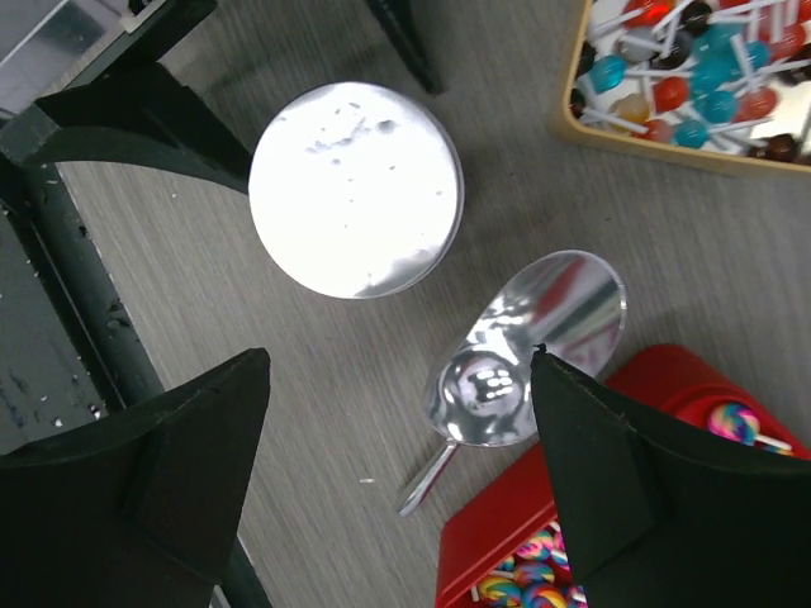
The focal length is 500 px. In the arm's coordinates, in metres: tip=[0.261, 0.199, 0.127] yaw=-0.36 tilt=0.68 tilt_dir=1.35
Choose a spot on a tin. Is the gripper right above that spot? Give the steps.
Tin: pixel (356, 191)
Spot straight below the gripper: (425, 293)
Gap right in the picture ≈ -0.022 m
Gap up in the picture ≈ 0.050 m
Picture right, in the arm's axes = (cos(yaw), sin(yaw)) = (cos(-0.36), sin(-0.36)) = (0.936, -0.352)
Picture up, in the arm's axes = (-sin(yaw), cos(yaw)) = (0.352, 0.936)
Move = gap right · picture right + gap up · picture up = -0.022 · (0.936, -0.352) + 0.050 · (0.352, 0.936) = (-0.003, 0.055) m
Goal = tip + move = (0.261, 0.199) + (-0.003, 0.055) = (0.258, 0.254) m
Length of the move = √((-0.003)² + 0.055²) = 0.055 m
Lined up (within 0.02 m)? 0.055 ≥ 0.02, so no
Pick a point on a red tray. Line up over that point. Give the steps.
Red tray: pixel (532, 519)
Spot straight below the gripper: (425, 293)
Gap right in the picture ≈ 0.055 m
Gap up in the picture ≈ -0.095 m
Picture right, in the arm's axes = (cos(yaw), sin(yaw)) = (cos(-0.36), sin(-0.36)) = (0.936, -0.352)
Picture up, in the arm's axes = (-sin(yaw), cos(yaw)) = (0.352, 0.936)
Move = gap right · picture right + gap up · picture up = 0.055 · (0.936, -0.352) + (-0.095) · (0.352, 0.936) = (0.018, -0.108) m
Goal = tip + move = (0.261, 0.199) + (0.018, -0.108) = (0.279, 0.091) m
Length of the move = √(0.018² + (-0.108)²) = 0.109 m
Lined up to begin with (within 0.02 m)? 0.109 ≥ 0.02, so no
